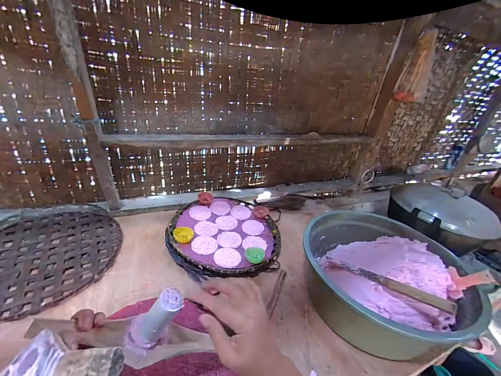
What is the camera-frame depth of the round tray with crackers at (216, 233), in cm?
80.4
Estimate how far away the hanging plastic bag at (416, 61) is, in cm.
98.1
